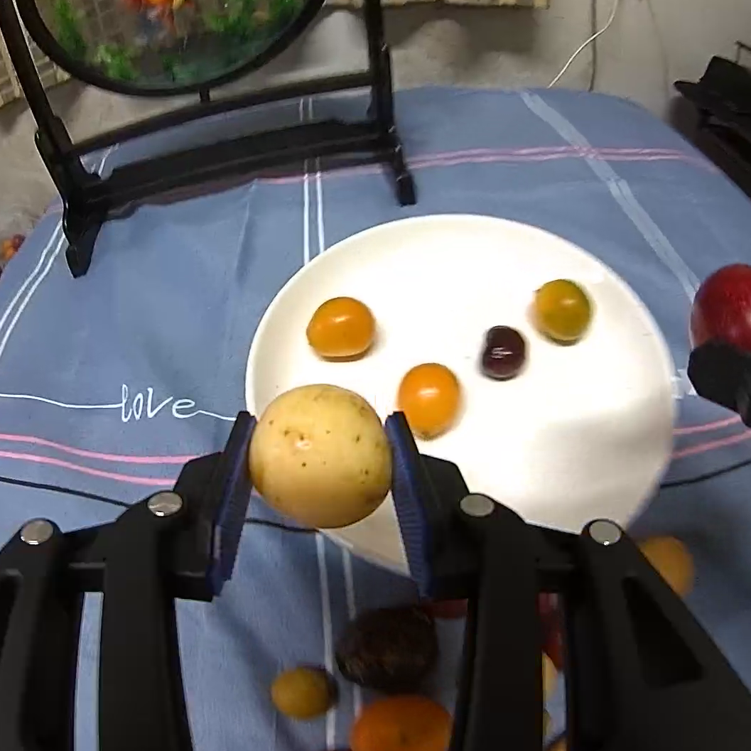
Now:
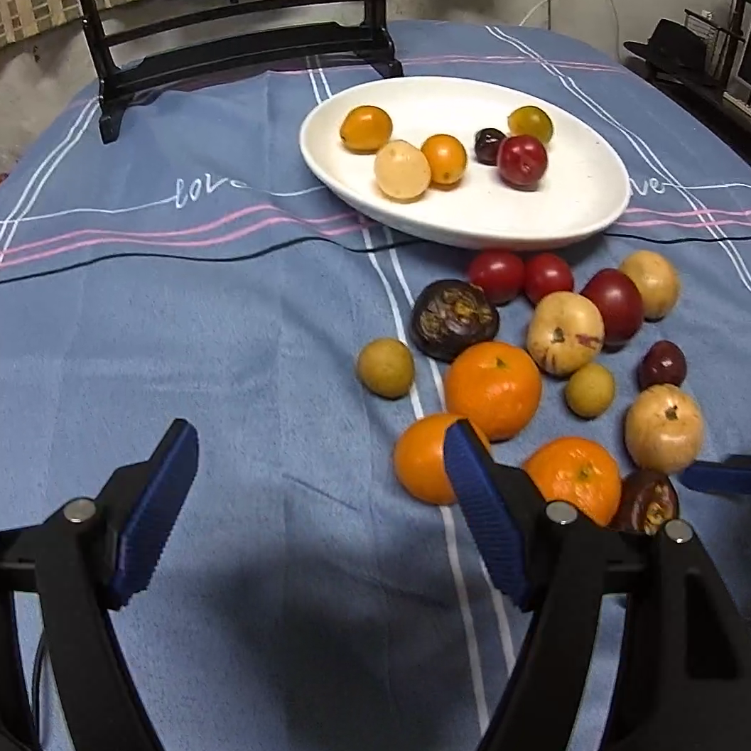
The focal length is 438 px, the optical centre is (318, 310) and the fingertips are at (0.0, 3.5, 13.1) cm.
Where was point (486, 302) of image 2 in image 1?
[427, 637]
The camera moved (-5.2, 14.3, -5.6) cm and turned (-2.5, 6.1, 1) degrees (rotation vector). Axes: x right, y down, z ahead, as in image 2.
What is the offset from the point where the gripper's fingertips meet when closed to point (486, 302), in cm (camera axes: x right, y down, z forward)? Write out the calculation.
Match in image 1: (427, 637)
Lens distortion: too large to triangulate
Depth by eye ~ 21.0 cm
Right of the camera ~ 8.5 cm
Down from the camera ~ -0.4 cm
Offset = (right, down, depth) - fingertips = (8.5, -0.4, 21.0) - (0.0, 3.5, 13.1) = (8.5, -3.9, 7.9) cm
Between the fingers? no
